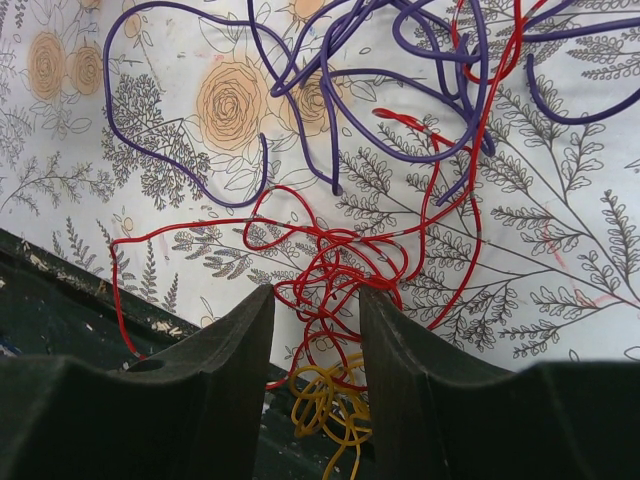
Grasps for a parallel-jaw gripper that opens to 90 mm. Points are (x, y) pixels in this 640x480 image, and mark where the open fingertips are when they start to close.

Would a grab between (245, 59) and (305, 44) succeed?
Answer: Yes

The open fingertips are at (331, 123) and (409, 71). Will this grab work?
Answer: No

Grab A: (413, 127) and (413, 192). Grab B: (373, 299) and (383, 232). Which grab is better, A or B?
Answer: A

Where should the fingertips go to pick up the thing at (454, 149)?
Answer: [[430, 202], [432, 115]]

